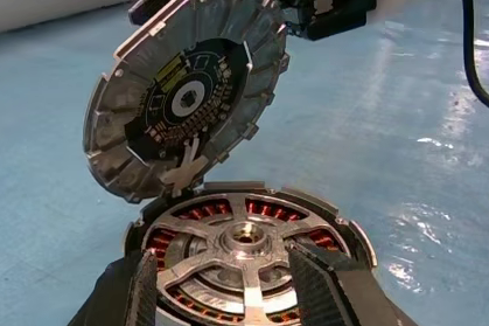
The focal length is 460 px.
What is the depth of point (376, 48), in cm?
49.5
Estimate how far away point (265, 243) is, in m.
0.17
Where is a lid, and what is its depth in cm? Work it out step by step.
Location: (186, 94)
Opposite edges: (92, 173), (279, 8)
Size in pixels = √((279 − 92)² + (173 − 8)²) = 249 px
True size ≈ 8.7 cm
Depth = focal length × true size / size in pixels = 460 × 8.7 / 249 = 16.1 cm
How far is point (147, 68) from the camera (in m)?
0.14
